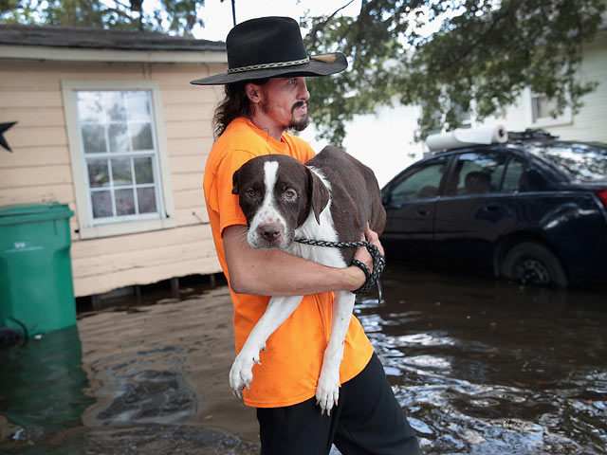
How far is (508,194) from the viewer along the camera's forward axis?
6.93 m

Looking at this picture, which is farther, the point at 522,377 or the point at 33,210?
the point at 33,210

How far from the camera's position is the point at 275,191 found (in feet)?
6.37

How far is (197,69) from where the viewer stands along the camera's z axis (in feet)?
30.2

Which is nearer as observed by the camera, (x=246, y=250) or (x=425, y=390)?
(x=246, y=250)

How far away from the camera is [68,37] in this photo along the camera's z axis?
862 centimetres

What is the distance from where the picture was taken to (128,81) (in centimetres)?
870

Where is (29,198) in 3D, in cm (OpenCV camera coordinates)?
(-379, -40, 809)

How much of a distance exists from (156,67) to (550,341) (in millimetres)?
6685

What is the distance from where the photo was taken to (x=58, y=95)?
8273mm

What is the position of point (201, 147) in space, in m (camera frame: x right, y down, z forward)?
(-1.61, -1.27, 9.24)

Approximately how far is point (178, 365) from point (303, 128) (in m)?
3.70

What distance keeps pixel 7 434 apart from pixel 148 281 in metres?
4.73

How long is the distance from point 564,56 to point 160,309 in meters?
9.00

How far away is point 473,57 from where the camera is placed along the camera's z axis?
11.4m

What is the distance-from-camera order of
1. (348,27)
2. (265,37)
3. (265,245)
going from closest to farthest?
1. (265,245)
2. (265,37)
3. (348,27)

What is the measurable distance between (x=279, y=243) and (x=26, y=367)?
16.2 ft

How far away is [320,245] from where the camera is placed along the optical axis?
6.77 ft

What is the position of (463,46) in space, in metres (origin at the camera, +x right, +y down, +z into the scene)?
(2.96, -3.34, 10.82)

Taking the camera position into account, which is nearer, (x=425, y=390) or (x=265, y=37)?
(x=265, y=37)

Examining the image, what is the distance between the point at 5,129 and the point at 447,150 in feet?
19.6

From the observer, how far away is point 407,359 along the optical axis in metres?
5.12

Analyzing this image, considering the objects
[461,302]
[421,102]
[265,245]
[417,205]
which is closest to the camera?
[265,245]
